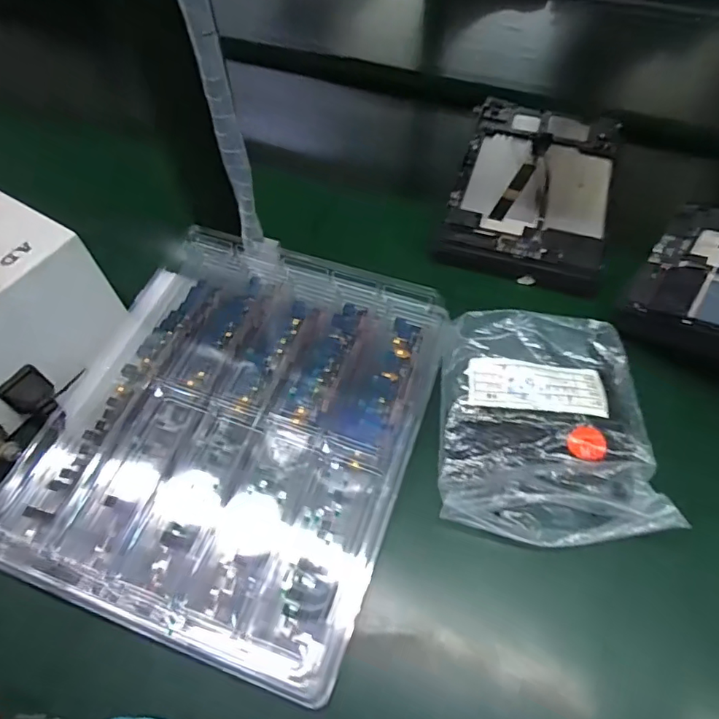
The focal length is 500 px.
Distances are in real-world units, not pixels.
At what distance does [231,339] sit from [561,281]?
28.3cm

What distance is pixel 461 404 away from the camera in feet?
1.204

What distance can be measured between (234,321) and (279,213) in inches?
20.63

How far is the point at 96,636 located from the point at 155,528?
17.8 centimetres

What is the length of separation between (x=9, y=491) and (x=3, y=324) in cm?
10.6

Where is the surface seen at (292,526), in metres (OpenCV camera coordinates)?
(-0.041, 0.101, 0.303)

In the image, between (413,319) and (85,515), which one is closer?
(85,515)

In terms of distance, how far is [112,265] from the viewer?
1.065 metres

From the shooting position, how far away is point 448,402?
1.230ft

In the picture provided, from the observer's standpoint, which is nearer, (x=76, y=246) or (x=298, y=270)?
(x=76, y=246)

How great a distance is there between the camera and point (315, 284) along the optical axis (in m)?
0.395

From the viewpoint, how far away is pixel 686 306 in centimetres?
37.1

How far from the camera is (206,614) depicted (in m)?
0.298

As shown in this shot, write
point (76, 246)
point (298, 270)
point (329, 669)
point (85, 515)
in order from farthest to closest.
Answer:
point (298, 270), point (76, 246), point (85, 515), point (329, 669)

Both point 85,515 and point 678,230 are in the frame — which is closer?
point 85,515

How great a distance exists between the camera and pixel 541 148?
20.90 inches

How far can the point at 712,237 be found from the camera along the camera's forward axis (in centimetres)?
41.2

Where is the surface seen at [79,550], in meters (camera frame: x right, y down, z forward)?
(-0.169, 0.116, 0.305)

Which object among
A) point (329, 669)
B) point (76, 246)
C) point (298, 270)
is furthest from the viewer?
point (298, 270)

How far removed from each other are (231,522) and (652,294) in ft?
1.128

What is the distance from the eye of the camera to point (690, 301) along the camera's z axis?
1.226 ft

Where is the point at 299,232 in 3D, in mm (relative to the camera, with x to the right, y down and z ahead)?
(-109, -230, 916)

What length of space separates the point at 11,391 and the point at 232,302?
164 mm
